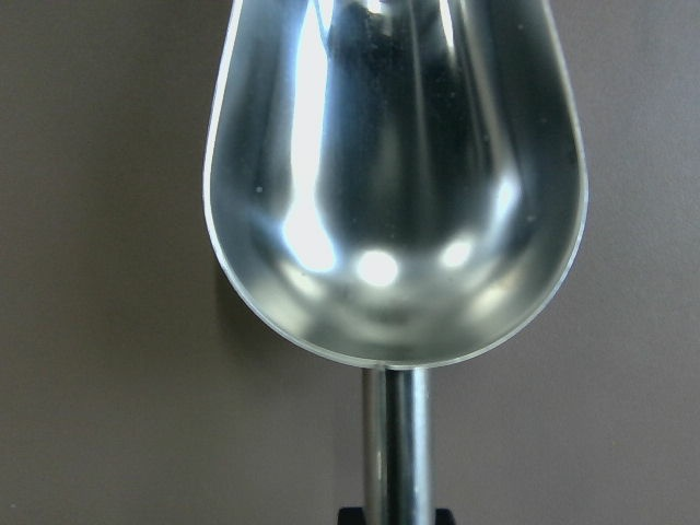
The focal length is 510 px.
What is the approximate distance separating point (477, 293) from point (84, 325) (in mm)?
130

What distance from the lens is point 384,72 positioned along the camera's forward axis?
0.460 feet

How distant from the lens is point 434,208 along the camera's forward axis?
0.449 ft

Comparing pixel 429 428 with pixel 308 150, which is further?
pixel 308 150

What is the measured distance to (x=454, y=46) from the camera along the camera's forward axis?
0.456 feet

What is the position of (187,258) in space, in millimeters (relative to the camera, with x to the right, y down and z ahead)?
(-55, -1, 169)

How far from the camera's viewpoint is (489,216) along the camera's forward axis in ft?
0.447

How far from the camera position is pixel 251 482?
0.582 feet

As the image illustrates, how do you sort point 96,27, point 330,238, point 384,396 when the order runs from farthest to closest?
point 96,27 → point 330,238 → point 384,396

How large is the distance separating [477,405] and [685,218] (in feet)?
0.312

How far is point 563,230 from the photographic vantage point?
0.435 ft

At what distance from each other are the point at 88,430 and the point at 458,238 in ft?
0.464

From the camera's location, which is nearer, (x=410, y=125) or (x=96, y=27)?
(x=410, y=125)

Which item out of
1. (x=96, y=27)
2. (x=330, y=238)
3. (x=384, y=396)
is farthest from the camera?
(x=96, y=27)

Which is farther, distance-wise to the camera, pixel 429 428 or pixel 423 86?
pixel 423 86

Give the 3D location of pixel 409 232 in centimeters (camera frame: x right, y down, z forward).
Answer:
(1.6, -0.8, 13.6)

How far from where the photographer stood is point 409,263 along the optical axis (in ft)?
0.442

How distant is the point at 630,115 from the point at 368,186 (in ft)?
0.319

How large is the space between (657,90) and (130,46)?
0.173 meters

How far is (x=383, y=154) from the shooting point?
0.454ft

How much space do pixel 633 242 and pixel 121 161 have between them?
17.3 cm

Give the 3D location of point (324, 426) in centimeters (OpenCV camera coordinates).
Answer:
(-0.9, 5.7, 17.6)

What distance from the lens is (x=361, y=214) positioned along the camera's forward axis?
13.7cm
